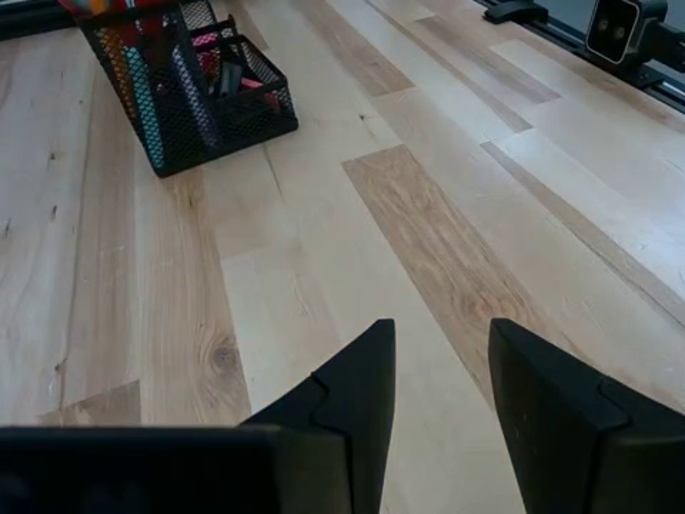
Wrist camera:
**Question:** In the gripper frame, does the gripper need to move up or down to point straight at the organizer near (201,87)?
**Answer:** Up.

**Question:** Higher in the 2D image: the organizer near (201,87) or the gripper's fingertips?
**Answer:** The organizer near (201,87).

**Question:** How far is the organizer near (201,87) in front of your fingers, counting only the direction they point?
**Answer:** Approximately 22.5 cm.

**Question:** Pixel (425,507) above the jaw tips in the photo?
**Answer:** No.

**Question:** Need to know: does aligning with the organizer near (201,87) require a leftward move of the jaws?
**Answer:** Yes.

